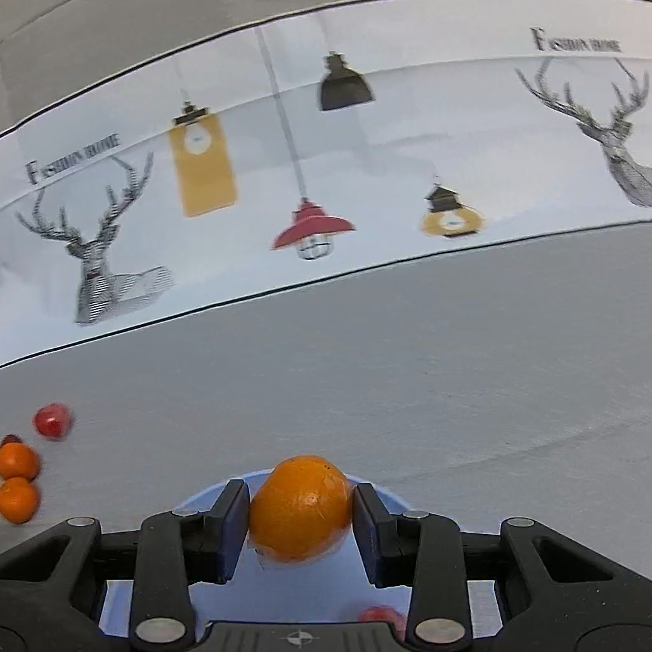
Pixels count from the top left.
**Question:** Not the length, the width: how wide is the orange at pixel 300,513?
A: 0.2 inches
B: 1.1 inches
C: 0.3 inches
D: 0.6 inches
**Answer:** B

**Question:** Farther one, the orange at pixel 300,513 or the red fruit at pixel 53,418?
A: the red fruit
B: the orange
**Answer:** A

